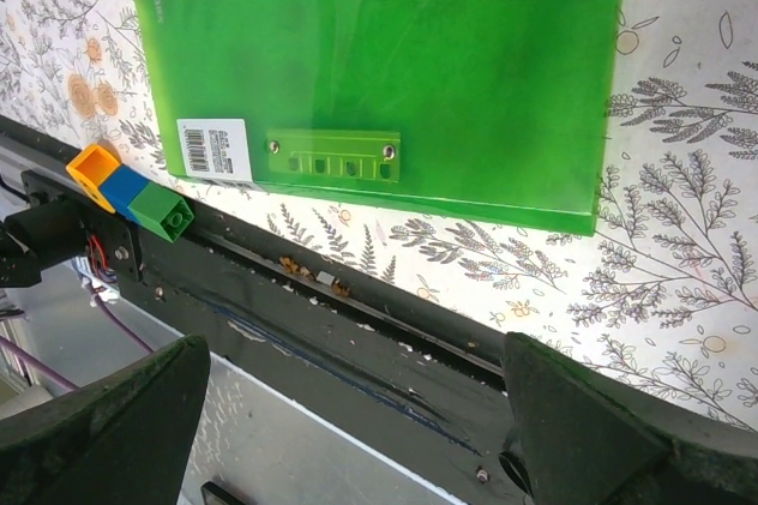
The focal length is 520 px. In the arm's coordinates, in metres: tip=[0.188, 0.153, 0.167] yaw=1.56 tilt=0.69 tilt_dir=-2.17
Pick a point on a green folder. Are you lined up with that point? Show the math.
Green folder: at (407, 97)
Spot straight below the gripper: (535, 186)
Error right in the image ≈ -0.076 m
Error up in the image ≈ 0.035 m
Image right, in the arm's axes = (cos(yaw), sin(yaw)) = (cos(1.56), sin(1.56)) = (0.011, 1.000)
Image up, in the arm's axes = (-sin(yaw), cos(yaw)) = (-1.000, 0.011)
Move = error right × image right + error up × image up = -0.076 × (0.011, 1.000) + 0.035 × (-1.000, 0.011) = (-0.036, -0.076) m
Target = tip + move = (0.188, 0.153) + (-0.036, -0.076) = (0.152, 0.077) m
Length of the move = √((-0.036)² + (-0.076)²) = 0.084 m
Lined up (within 0.02 m)? 0.084 ≥ 0.02, so no
